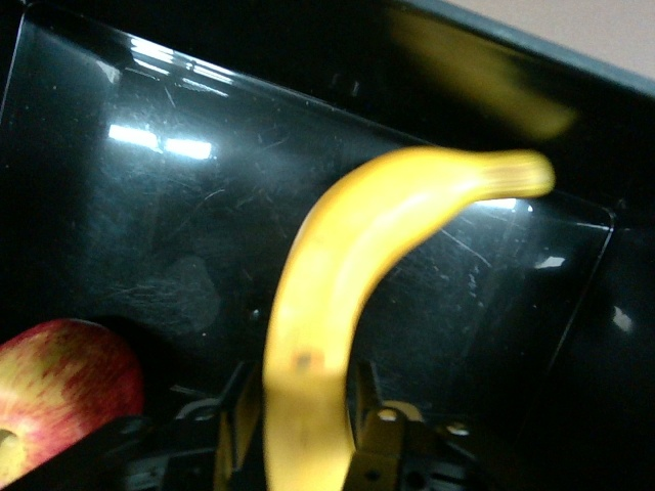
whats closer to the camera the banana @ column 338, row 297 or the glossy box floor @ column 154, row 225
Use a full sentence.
Depth-wise, of the banana @ column 338, row 297 and the glossy box floor @ column 154, row 225, the nearer is the banana.
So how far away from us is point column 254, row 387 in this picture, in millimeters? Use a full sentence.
Relative to the camera, point column 254, row 387 sits at a depth of 152 mm.
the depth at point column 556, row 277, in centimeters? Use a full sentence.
The camera sees point column 556, row 277 at a depth of 19.6 cm.
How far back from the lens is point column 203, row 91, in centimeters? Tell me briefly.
Point column 203, row 91 sits 18.6 cm from the camera.
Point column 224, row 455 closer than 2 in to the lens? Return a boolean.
False
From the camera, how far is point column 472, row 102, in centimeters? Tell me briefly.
The depth of point column 472, row 102 is 13.0 cm.
